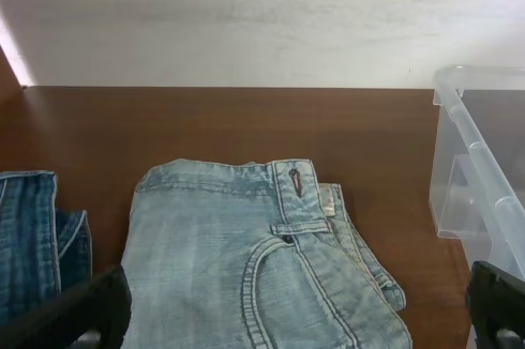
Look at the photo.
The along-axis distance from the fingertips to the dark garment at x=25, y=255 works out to 12.4 centimetres.
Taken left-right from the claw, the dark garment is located 20.1 centimetres to the left.
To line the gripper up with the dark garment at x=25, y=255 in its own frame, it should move 20.1 centimetres to the left and 10.1 centimetres down.
